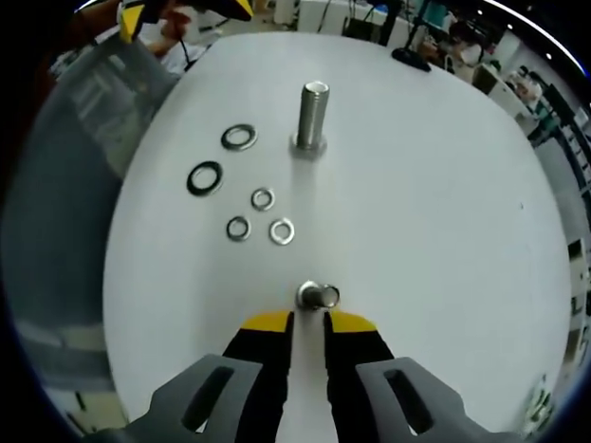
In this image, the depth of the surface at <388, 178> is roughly 16.6 centimetres.
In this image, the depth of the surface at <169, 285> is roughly 12.4 centimetres.
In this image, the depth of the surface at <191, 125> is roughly 18.3 centimetres.
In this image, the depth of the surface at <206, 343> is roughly 11.1 centimetres.
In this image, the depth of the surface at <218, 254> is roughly 13.5 centimetres.
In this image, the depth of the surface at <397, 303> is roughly 12.7 centimetres.
